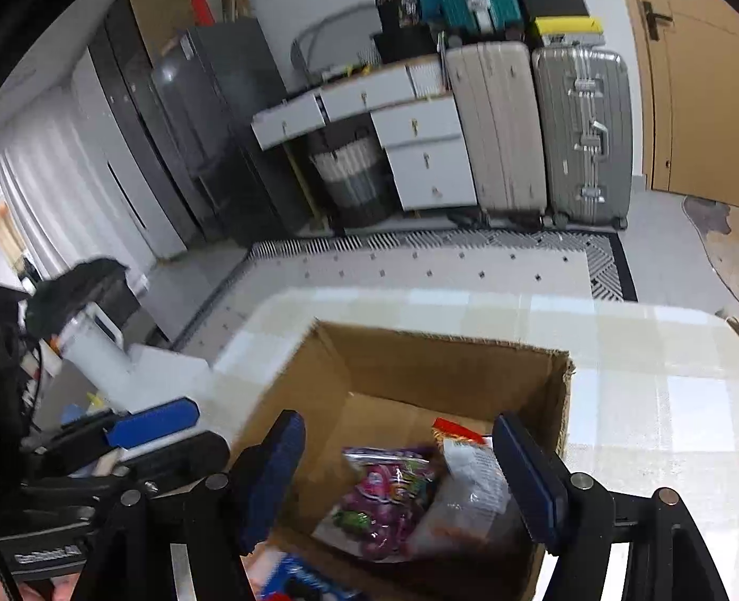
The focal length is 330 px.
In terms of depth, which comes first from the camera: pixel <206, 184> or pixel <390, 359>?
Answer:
pixel <390, 359>
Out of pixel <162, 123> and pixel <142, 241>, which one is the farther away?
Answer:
pixel <142, 241>
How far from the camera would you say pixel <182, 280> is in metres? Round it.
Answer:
2.6 meters
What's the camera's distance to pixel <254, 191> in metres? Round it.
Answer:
2.1 meters
